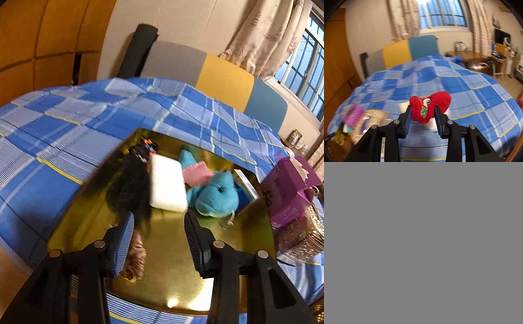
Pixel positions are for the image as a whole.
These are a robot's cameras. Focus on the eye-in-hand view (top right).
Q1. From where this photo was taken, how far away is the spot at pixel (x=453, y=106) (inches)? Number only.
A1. 12.8

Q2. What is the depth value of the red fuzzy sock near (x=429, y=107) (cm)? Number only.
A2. 11.7

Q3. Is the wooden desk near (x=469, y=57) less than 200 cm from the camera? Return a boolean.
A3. true

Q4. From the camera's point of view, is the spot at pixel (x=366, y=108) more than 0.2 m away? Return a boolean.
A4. true

